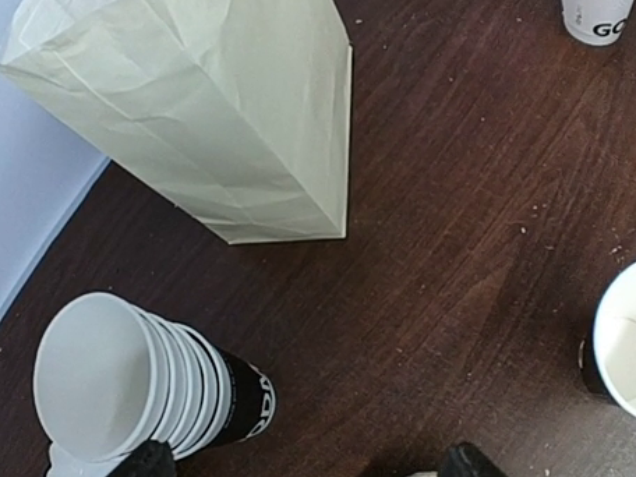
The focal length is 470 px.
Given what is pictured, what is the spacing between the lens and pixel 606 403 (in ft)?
0.905

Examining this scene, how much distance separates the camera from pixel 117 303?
0.725 feet

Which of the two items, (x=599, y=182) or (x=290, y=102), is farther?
(x=599, y=182)

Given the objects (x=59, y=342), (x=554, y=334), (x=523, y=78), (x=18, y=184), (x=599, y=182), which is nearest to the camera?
(x=59, y=342)

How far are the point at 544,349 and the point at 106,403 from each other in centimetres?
28.5

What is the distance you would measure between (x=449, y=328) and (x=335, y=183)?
14.4 cm

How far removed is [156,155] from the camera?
10.66 inches

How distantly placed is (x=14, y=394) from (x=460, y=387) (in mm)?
488

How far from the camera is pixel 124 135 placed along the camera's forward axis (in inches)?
9.77

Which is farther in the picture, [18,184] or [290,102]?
[18,184]

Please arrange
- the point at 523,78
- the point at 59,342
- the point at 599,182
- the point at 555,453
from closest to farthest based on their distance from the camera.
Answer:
the point at 59,342 → the point at 555,453 → the point at 599,182 → the point at 523,78

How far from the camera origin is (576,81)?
1.206 feet

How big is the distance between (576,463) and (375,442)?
5.83 inches

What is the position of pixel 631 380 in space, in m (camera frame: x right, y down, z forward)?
(0.220, 0.100, 0.270)

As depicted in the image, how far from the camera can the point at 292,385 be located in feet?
1.178

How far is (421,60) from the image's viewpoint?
0.431m

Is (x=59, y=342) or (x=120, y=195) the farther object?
(x=120, y=195)

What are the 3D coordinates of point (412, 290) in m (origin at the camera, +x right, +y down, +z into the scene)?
(0.073, 0.040, 0.355)

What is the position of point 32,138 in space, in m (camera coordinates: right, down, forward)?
(-0.329, -0.114, 0.464)

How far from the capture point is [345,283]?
1.233 ft

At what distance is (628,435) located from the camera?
262 millimetres

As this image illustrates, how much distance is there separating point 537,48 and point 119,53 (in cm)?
38.0

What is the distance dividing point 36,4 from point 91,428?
234mm
